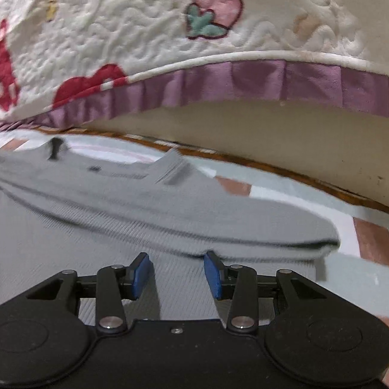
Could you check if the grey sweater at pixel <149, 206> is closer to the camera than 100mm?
No.
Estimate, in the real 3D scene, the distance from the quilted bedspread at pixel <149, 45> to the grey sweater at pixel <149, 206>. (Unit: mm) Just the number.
200
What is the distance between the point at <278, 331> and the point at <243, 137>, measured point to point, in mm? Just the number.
246
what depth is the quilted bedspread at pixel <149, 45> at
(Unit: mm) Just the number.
223
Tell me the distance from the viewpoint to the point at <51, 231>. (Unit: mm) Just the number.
158
